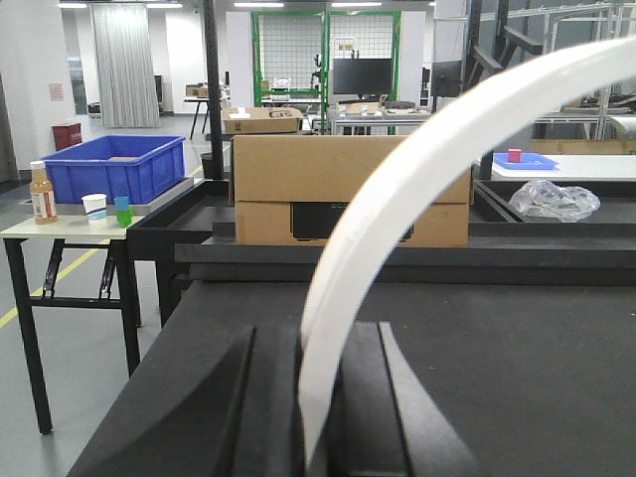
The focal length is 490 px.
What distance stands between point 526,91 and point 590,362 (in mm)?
778

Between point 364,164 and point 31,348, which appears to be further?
point 31,348

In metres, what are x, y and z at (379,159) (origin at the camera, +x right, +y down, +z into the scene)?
(0.136, -0.108, 0.923)

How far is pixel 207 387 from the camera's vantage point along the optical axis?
0.083 meters

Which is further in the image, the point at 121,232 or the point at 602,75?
the point at 121,232

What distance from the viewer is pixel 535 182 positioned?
174.0 cm

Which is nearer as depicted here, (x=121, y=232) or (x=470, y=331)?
(x=470, y=331)

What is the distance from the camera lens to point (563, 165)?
85.62 inches

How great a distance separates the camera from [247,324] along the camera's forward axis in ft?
2.716

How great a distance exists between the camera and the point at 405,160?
7.8 cm

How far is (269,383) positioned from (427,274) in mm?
918

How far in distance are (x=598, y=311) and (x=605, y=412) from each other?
295mm

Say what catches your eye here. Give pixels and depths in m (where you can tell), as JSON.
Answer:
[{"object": "bottle", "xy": [42, 193], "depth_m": 1.397}, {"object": "white curved PVC pipe", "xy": [417, 168], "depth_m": 0.076}, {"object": "blue bin", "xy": [113, 165], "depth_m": 1.450}, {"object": "cardboard box", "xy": [349, 190]}]

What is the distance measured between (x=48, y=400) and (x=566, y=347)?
1532 mm

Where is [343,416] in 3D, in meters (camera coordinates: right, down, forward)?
(0.006, 0.031, 0.077)

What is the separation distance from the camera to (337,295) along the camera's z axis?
80 millimetres

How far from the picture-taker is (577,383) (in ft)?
2.200

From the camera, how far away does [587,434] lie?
576 millimetres
